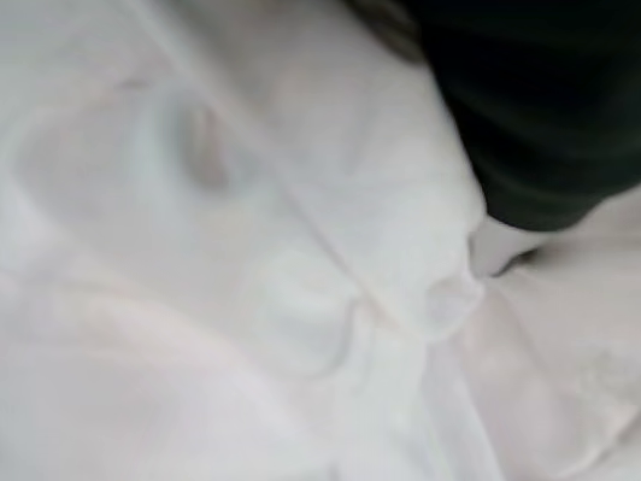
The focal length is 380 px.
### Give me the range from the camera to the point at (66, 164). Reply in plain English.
From the lens, the point at (66, 164) is about 0.084 metres away.

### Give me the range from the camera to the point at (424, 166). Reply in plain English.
From the lens, the point at (424, 166) is about 0.063 metres away.

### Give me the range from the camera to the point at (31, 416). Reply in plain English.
From the lens, the point at (31, 416) is about 0.091 metres away.

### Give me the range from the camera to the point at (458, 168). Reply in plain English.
From the lens, the point at (458, 168) is about 0.064 metres away.

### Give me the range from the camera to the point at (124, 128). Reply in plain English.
From the lens, the point at (124, 128) is about 0.081 metres away.

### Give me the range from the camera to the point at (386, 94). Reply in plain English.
From the lens, the point at (386, 94) is about 0.061 metres away.

